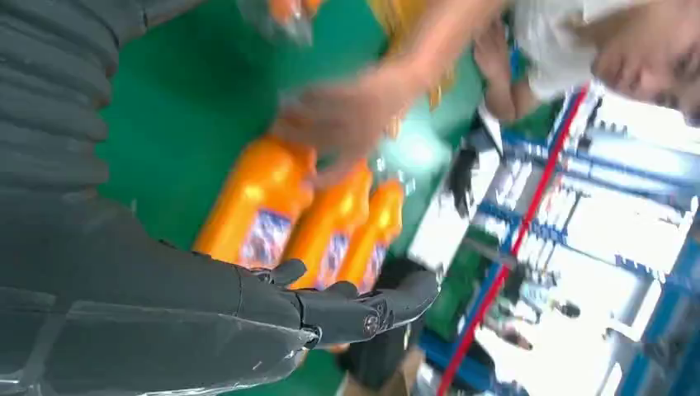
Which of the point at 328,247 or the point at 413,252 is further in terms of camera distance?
the point at 413,252

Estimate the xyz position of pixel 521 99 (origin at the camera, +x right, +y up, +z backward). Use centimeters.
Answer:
(43.9, 26.0, -91.2)

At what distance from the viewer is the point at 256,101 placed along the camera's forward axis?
343mm

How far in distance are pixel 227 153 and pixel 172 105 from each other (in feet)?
0.234

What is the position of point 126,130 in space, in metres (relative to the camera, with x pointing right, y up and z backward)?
(-0.164, 0.051, -0.260)

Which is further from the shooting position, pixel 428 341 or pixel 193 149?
pixel 428 341

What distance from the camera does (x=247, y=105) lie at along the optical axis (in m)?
0.337

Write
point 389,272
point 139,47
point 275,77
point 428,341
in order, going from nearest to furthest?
point 139,47 → point 275,77 → point 389,272 → point 428,341

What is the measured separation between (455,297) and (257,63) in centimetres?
258.4

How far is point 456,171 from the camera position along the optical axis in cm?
88.1

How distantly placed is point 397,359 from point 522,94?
0.708 metres

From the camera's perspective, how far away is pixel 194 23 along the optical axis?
0.879ft

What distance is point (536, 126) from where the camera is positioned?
8.223 feet

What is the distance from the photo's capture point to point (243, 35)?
0.304m

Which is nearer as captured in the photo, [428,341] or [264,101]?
[264,101]

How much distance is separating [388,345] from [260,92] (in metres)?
0.557

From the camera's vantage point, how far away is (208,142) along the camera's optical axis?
1.047 ft

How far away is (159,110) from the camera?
0.274 meters

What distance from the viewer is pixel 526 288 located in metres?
3.754

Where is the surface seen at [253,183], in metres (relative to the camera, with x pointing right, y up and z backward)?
(-0.087, 0.015, -0.320)

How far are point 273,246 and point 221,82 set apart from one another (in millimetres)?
155

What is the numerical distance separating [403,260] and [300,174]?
19.08 inches

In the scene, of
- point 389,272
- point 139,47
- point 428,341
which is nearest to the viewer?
point 139,47
